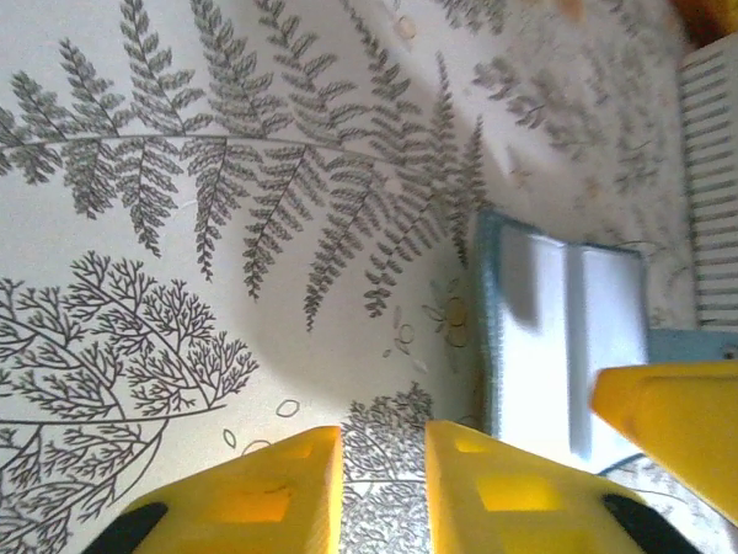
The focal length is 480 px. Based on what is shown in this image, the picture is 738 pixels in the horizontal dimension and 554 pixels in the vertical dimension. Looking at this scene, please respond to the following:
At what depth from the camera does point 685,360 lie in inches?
9.19

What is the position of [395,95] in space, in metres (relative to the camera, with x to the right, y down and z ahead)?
(0.009, -0.060, 0.157)

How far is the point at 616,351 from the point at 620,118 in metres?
0.133

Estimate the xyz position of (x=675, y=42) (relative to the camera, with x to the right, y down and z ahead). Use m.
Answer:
(0.216, -0.165, 0.329)

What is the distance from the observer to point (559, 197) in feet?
0.706

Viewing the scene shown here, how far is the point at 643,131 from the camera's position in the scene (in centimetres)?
28.1

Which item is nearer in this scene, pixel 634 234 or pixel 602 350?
pixel 602 350

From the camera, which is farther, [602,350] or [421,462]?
[602,350]

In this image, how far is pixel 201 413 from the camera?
0.111 meters

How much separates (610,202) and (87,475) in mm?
248

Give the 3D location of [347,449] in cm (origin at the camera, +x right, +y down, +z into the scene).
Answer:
(-0.6, 4.8, 13.4)

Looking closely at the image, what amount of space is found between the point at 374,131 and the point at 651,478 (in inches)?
9.14

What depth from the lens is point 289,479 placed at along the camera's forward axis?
0.071m

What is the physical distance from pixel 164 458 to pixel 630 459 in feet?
0.696

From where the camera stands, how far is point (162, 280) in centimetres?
10.8

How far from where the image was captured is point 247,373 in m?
0.118

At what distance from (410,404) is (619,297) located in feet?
0.424

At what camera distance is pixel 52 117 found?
0.319 ft

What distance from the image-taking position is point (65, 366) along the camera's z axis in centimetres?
9.5

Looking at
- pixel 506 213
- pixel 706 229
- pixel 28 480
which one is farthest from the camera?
pixel 706 229

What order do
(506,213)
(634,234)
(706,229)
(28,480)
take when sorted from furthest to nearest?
(706,229), (634,234), (506,213), (28,480)
